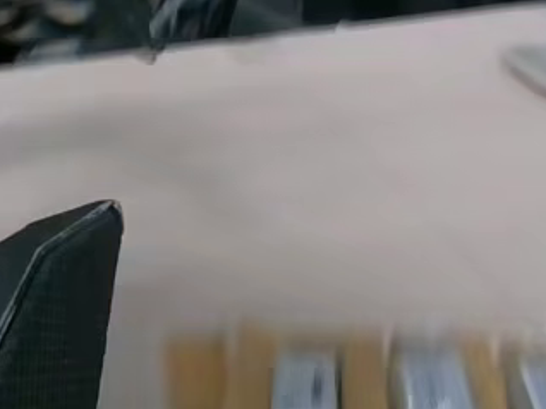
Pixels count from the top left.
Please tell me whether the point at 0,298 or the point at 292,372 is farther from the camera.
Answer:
the point at 292,372
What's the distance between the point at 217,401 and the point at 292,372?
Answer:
about 1.5 inches
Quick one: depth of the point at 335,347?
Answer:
about 10.6 inches
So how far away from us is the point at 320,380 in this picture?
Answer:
about 10.0 inches
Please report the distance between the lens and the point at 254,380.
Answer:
about 10.3 inches
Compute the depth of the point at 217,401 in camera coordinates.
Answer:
about 10.9 inches
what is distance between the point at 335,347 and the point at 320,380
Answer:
about 0.8 inches
